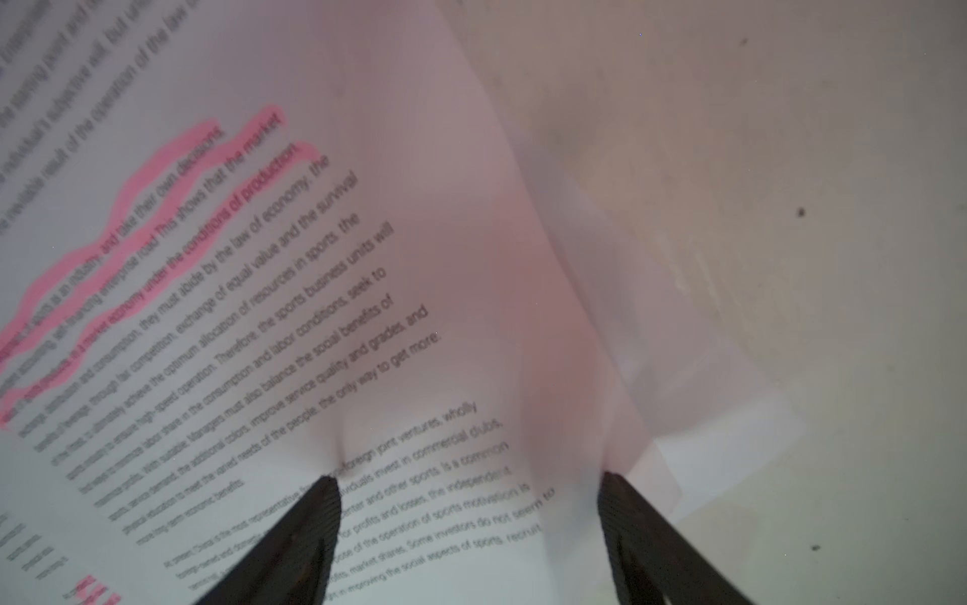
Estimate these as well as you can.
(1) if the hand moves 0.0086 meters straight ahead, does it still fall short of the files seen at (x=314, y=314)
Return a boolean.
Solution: true
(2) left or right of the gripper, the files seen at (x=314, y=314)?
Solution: Left!
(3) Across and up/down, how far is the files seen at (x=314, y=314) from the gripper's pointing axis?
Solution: Left: 0.041 meters, up: 0.042 meters
